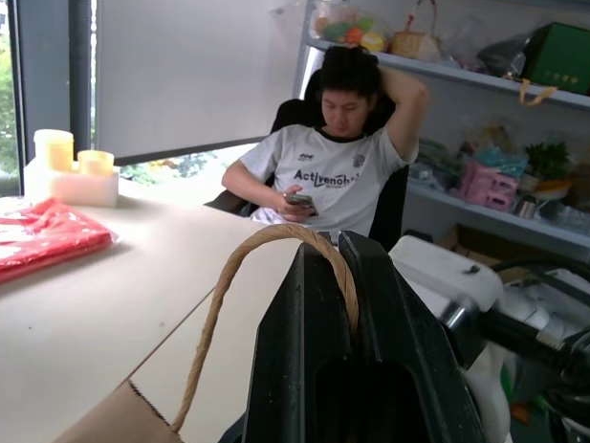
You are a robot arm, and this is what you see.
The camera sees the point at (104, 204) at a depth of 26.6 inches.
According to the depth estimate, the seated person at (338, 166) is 45.5 inches from the camera.
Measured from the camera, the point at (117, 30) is 37.4 inches away.
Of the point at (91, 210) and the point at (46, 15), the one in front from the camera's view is the point at (91, 210).
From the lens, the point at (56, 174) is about 24.6 inches away.
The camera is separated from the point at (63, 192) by 25.0 inches.
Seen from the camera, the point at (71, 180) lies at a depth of 25.0 inches.
